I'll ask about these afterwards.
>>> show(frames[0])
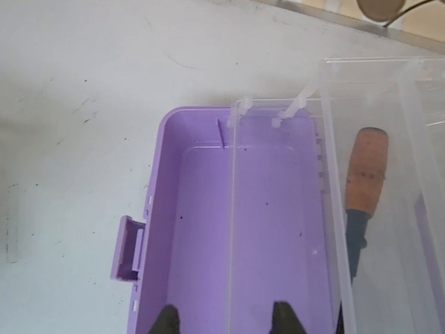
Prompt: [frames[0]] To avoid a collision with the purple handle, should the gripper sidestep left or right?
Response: right

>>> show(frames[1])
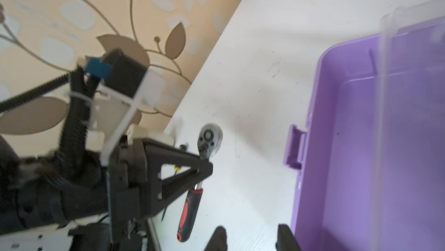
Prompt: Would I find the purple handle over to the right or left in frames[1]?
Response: right

